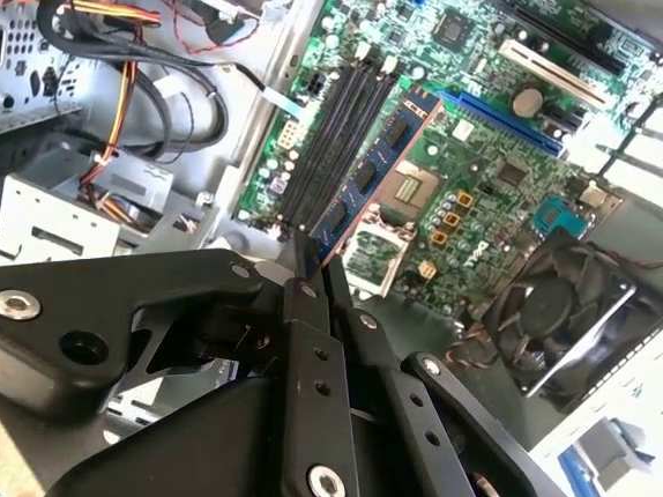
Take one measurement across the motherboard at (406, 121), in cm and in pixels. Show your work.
Actual size ≈ 24.9 cm
Edge pixels: (297, 74), (610, 208)
Apparent size = √((610 - 297)² + (208 - 74)²) = 340 px
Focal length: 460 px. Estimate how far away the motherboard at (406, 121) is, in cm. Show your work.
Distance from the camera = focal length · actual size / apparent size = 460 · 24.9 / 340 = 33.7 cm
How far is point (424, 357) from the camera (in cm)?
11.8
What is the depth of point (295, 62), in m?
0.34
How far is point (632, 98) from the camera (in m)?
0.33
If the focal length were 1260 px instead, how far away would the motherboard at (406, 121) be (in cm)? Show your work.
Distance from the camera = focal length · actual size / apparent size = 1260 · 24.9 / 340 = 92.3 cm
